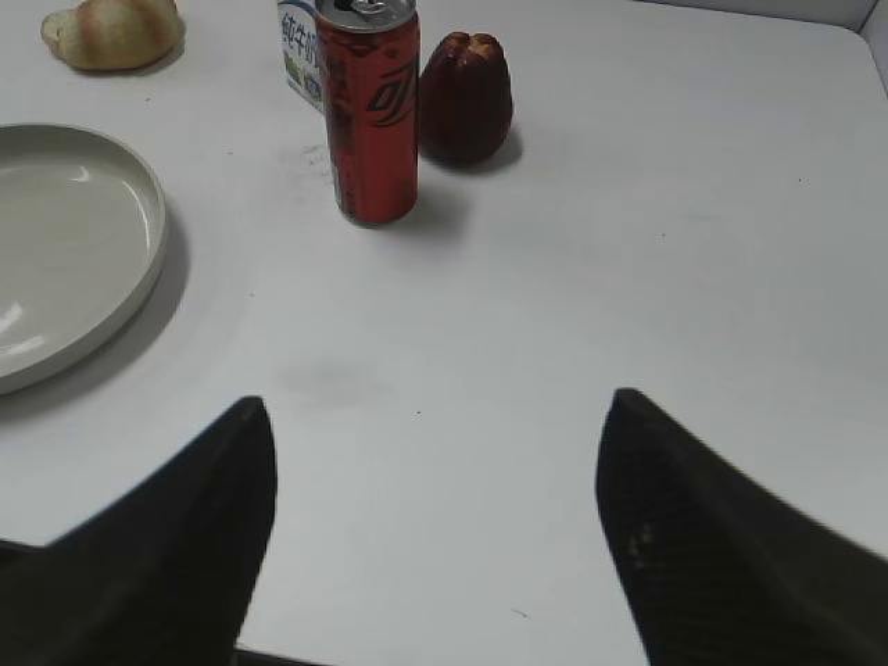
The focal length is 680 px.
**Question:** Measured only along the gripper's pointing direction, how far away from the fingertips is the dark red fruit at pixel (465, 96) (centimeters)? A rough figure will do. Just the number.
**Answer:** 36

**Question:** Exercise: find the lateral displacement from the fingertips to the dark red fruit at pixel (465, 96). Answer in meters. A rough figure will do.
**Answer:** 0.02 to the right

